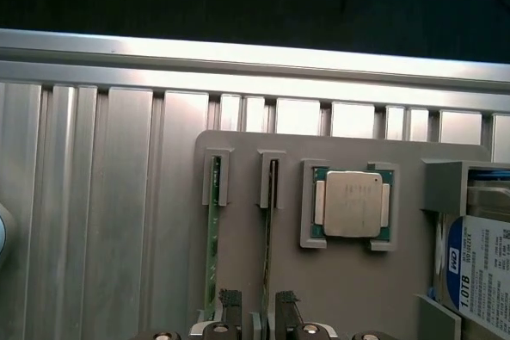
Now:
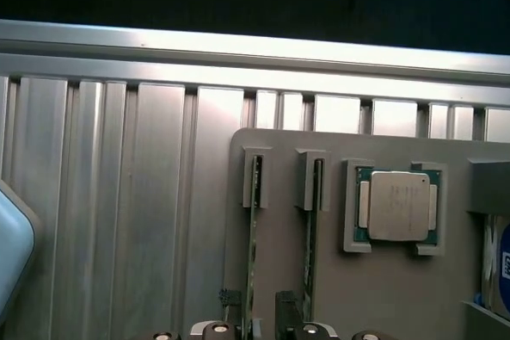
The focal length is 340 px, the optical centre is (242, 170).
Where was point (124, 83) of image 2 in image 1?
[95, 87]
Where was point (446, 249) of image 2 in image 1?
[398, 244]
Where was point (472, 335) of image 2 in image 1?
[423, 326]
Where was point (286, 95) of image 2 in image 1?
[249, 99]
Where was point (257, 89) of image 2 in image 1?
[221, 93]
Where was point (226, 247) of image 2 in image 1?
[191, 243]
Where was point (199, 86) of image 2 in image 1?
[167, 90]
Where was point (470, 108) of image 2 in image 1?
[425, 111]
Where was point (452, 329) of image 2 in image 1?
[406, 321]
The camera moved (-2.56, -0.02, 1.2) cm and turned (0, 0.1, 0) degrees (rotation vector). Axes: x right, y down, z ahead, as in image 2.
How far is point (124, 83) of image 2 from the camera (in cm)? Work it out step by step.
In image 1: (95, 87)
Lens distortion: small
Without the rotation = (95, 87) rotated by (0, -0.1, 0) degrees = (94, 87)
Parallax in x = 94 - 124 = -30 px
Pixels from centre = 94 - 242 = -148 px
Depth = (focal length · move right - pixels from centre · move ahead) / parallax = (340 · (-2.56) - (-148) · 1.2) / (-30) = (-870.4 - (-177.6)) / (-30) = -692.8 / (-30) = 23.1 cm
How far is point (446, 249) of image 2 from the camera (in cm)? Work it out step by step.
In image 1: (398, 244)
Lens distortion: small
Without the rotation = (398, 244) rotated by (0, -0.1, 0) degrees = (397, 244)
Parallax in x = 397 - 446 = -49 px
Pixels from centre = 397 - 242 = 155 px
Depth = (focal length · move right - pixels from centre · move ahead) / parallax = (340 · (-2.56) - 155 · 1.2) / (-49) = (-870.4 - 186) / (-49) = -1056.4 / (-49) = 21.6 cm
